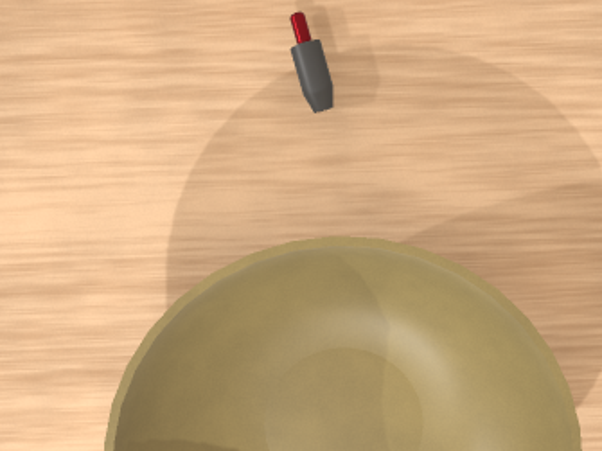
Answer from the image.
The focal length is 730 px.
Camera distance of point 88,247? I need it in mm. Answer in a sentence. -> Its depth is about 283 millimeters.
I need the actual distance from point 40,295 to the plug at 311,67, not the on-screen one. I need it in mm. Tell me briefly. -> Just about 134 millimeters.
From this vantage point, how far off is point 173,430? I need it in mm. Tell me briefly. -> Close to 265 millimeters.
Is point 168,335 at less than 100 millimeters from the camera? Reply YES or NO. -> NO
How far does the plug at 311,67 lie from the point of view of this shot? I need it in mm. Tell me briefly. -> Roughly 262 millimeters.
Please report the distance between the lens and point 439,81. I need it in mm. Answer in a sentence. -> The depth is 271 millimeters.
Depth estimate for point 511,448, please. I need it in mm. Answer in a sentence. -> Point 511,448 sits about 259 millimeters away.
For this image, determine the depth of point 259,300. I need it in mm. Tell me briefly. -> Estimated at 262 millimeters.
